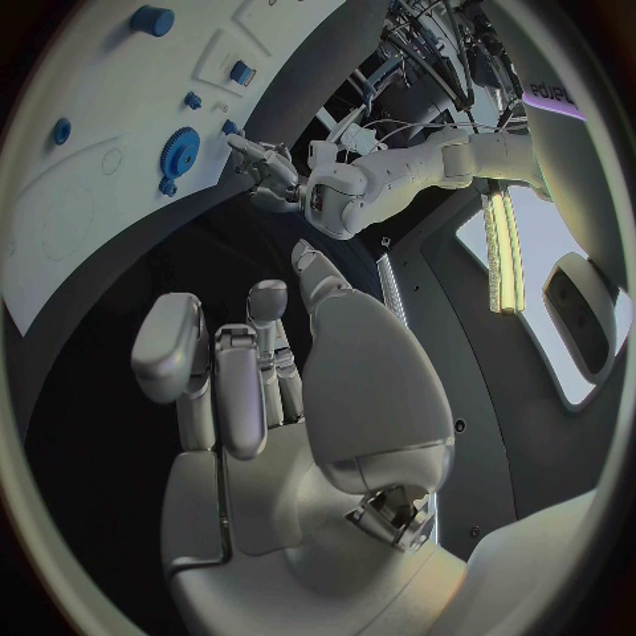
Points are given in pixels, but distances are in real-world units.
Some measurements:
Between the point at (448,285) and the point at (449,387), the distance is 93 centimetres.
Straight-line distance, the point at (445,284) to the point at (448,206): 132 centimetres.
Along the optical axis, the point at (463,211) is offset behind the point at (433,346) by 29 centimetres.
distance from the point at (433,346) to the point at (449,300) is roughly 46 centimetres
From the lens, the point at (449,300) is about 159 centimetres away.
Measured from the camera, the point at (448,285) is 166 centimetres away.
